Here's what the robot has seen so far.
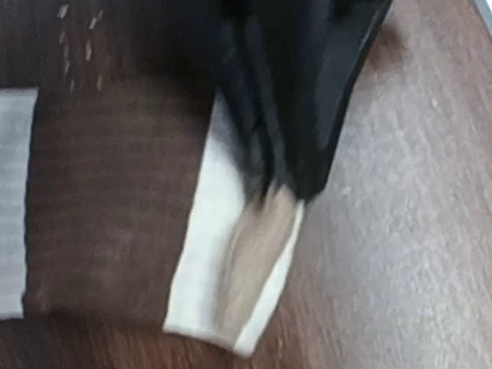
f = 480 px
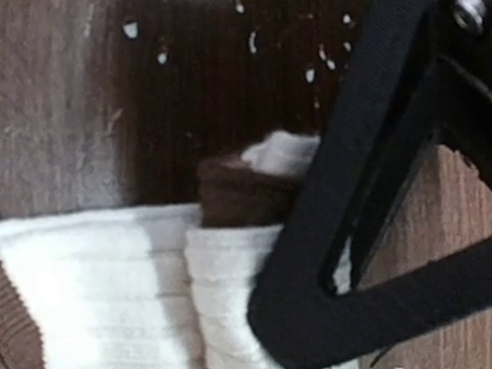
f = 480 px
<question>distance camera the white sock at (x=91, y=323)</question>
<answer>The estimated depth of the white sock at (x=91, y=323) from the camera is 81mm.</answer>
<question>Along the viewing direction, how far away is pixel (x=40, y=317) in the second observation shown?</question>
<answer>The scene depth at pixel (x=40, y=317) in the second observation shown is 75mm.</answer>
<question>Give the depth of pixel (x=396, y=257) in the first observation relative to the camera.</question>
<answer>Along the camera's viewing axis, pixel (x=396, y=257) in the first observation is 145mm out.</answer>
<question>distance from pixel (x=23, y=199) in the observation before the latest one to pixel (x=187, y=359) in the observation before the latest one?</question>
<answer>The estimated distance from pixel (x=187, y=359) in the observation before the latest one to pixel (x=23, y=199) in the observation before the latest one is 78mm.</answer>
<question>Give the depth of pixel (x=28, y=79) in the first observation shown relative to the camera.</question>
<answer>Pixel (x=28, y=79) in the first observation shown sits 162mm from the camera.</answer>
